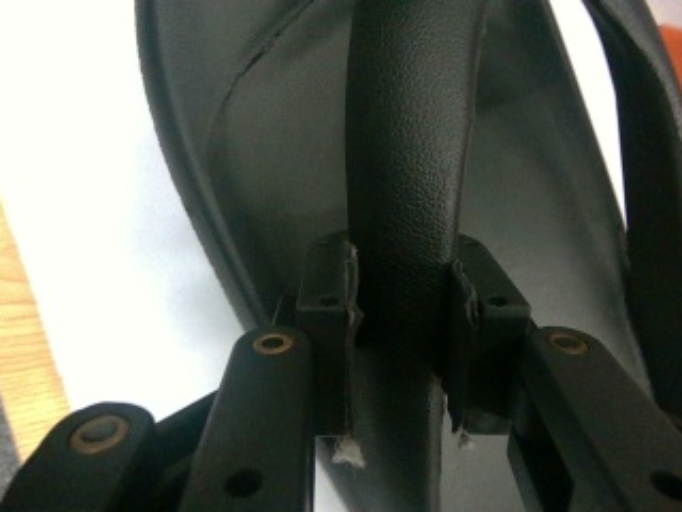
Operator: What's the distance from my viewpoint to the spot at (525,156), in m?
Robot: 0.170m
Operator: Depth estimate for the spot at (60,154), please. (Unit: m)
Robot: 0.165m
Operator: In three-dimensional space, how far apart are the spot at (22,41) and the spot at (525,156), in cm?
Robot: 18.5cm
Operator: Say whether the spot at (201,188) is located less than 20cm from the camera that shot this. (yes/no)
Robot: yes
